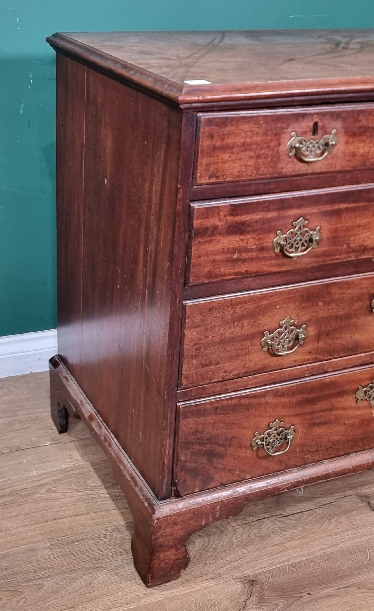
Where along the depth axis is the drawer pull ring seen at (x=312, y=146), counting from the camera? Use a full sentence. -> The drawer pull ring seen at (x=312, y=146) appears at a camera distance of 1.69 metres.
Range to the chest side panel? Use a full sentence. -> The camera sees the chest side panel at a depth of 1.84 metres.
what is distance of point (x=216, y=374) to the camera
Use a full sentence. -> The distance between the lens and point (x=216, y=374) is 1.82 metres.
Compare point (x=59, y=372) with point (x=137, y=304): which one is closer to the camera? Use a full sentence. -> Checking point (x=59, y=372) against point (x=137, y=304), the one with less depth is point (x=137, y=304).
